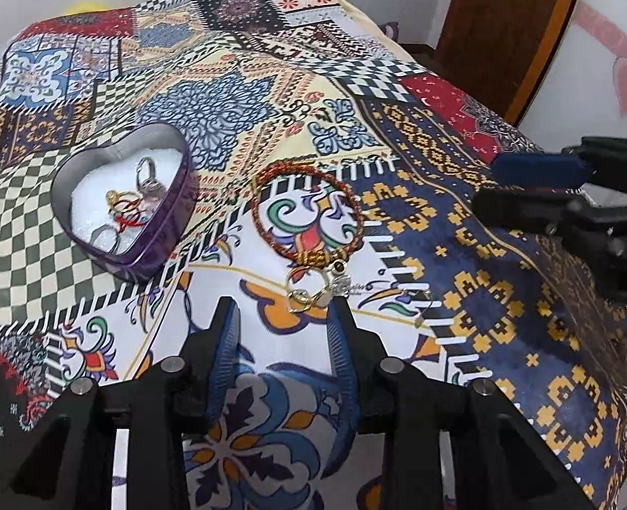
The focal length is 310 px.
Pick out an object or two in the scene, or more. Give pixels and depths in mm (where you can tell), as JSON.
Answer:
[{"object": "patchwork bedspread", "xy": [461, 225], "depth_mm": 158}, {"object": "red braided bracelet", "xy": [306, 216]}, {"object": "purple heart-shaped tin", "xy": [128, 200], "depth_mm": 159}]

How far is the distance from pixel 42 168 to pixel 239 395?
0.889 ft

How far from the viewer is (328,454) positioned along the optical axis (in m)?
0.10

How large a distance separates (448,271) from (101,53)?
1.802 feet

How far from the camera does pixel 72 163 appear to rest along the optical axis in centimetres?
15.9

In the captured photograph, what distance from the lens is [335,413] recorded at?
10.6cm

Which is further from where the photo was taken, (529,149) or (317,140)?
(529,149)

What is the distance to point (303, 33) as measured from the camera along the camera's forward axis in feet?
1.51

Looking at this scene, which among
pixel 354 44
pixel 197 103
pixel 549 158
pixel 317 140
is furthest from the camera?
pixel 354 44

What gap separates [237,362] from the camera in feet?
0.37

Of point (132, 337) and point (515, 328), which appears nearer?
point (515, 328)

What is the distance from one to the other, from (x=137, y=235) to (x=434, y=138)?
0.23m

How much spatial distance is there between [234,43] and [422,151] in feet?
0.88

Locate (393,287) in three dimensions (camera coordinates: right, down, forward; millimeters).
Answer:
(36, 15, 137)

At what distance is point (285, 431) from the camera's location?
0.10m

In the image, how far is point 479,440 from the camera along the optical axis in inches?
2.04

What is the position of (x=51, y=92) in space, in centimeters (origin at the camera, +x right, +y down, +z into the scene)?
(-35.0, -21.2, 26.5)

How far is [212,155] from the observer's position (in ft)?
0.68
